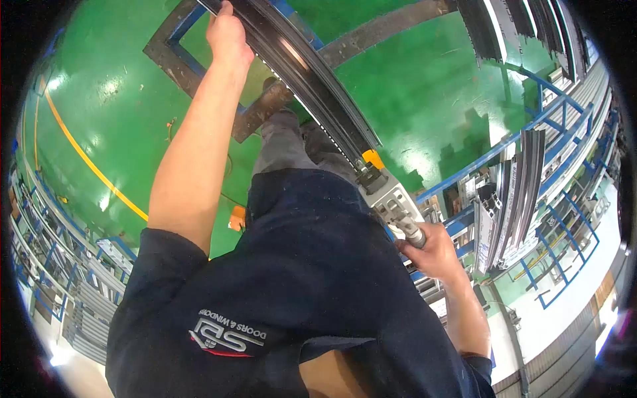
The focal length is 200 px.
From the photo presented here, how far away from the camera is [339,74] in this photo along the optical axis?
0.990 m

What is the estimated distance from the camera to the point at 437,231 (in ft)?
0.972

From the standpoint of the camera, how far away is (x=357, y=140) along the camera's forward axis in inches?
15.54

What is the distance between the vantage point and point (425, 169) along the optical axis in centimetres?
144.7

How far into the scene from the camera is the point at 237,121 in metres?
0.373

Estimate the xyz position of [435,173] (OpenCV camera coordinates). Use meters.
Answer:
(0.938, -0.239, 1.488)

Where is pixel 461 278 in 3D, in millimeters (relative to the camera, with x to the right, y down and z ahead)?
(243, 132, 274)

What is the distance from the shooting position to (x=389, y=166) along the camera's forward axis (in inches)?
57.62

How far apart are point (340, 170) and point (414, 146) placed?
2.969 feet

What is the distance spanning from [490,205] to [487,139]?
1266mm

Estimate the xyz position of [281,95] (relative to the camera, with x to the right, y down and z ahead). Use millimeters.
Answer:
(-77, -203, 347)

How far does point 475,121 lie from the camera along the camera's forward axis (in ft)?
3.687

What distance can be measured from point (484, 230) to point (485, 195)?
0.153m

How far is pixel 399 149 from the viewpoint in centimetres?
132.3

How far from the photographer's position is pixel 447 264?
0.914 feet
